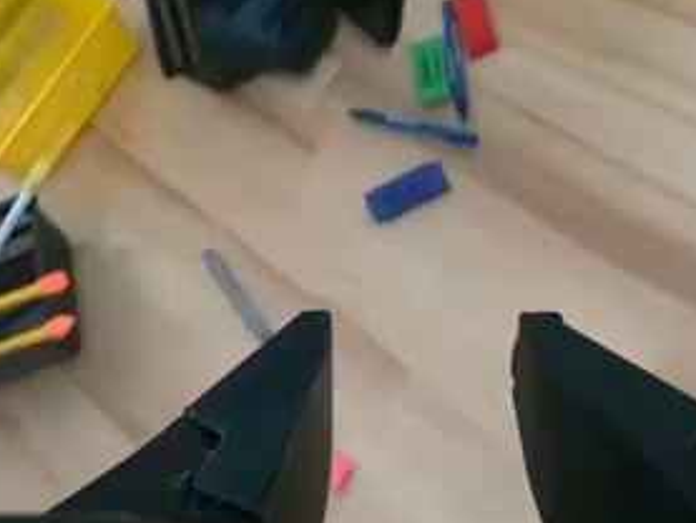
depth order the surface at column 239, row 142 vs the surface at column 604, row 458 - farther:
surface at column 239, row 142
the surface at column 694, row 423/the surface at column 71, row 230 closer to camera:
surface at column 694, row 423
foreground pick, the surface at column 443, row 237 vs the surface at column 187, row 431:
surface at column 187, row 431
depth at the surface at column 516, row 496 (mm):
418
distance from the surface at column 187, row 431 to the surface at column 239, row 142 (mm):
492
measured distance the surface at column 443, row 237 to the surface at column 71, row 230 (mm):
273
